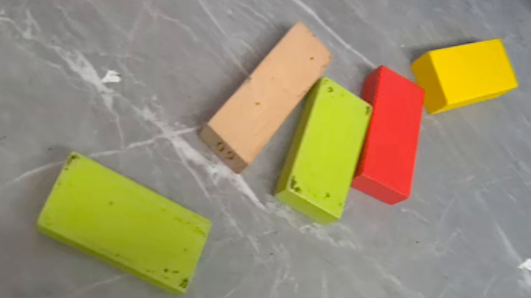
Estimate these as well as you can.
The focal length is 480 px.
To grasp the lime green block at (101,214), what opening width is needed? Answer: 3.0 cm.
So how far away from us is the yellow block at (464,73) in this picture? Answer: 27.0 cm.
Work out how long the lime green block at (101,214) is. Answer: 5.9 cm.
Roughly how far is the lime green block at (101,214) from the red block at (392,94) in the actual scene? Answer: 15.7 cm.
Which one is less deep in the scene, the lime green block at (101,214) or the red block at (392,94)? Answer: The lime green block.
